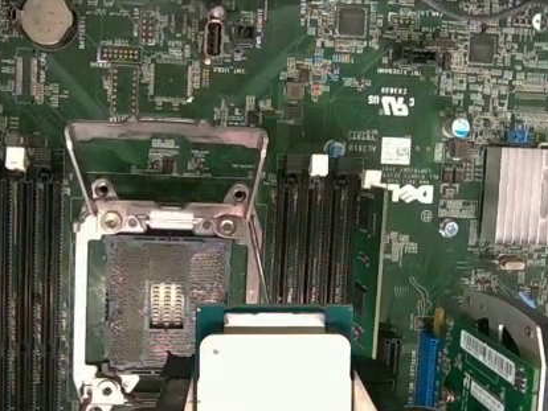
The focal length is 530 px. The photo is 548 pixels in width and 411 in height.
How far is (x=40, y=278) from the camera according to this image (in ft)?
0.696

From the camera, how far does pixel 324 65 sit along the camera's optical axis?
22.1cm

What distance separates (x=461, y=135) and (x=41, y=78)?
17.6cm

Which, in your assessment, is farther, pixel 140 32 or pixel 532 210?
pixel 532 210

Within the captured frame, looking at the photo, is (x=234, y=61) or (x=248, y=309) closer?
(x=248, y=309)

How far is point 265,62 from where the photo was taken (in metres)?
0.217

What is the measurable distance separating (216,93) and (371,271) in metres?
0.095

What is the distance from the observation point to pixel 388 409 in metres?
0.122

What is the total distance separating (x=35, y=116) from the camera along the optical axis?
8.08 inches

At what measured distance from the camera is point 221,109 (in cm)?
21.7

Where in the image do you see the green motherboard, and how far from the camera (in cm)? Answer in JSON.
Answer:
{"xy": [377, 65], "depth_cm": 22.5}

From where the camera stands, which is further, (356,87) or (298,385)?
(356,87)

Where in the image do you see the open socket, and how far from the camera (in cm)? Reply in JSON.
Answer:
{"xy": [168, 303], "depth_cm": 21.9}

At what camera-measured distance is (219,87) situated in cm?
21.6

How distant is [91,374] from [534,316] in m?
0.172

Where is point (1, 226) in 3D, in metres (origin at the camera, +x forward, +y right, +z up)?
(0.206, -0.110, -0.009)

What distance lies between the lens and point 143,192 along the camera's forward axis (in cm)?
21.6

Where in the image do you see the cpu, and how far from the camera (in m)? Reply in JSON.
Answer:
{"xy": [274, 399], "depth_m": 0.150}

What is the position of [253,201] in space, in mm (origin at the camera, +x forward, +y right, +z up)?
(222, -9, 2)
